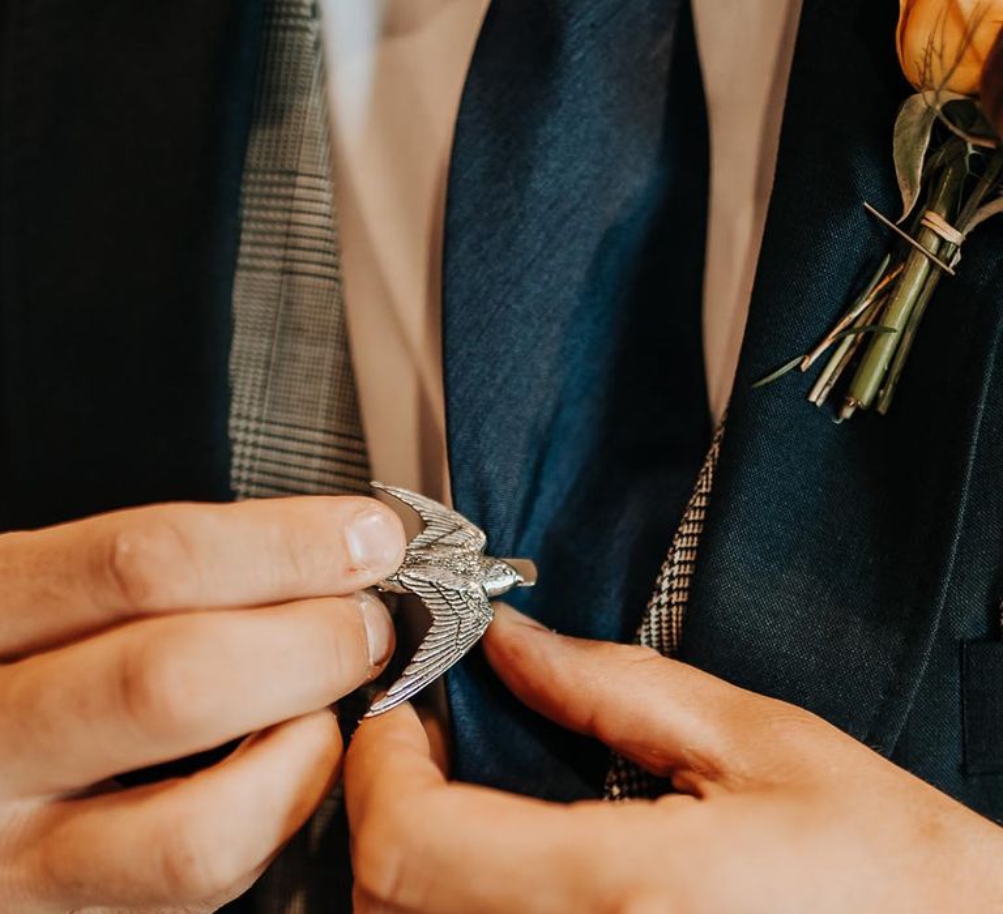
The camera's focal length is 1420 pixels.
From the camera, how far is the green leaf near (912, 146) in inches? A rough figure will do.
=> 11
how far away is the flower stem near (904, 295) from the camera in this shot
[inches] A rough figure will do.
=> 11
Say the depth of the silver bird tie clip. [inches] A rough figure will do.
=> 12
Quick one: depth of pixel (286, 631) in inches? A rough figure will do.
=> 11
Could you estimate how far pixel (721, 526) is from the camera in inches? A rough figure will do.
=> 12
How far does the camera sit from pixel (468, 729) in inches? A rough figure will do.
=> 12
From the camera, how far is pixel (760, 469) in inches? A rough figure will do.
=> 12
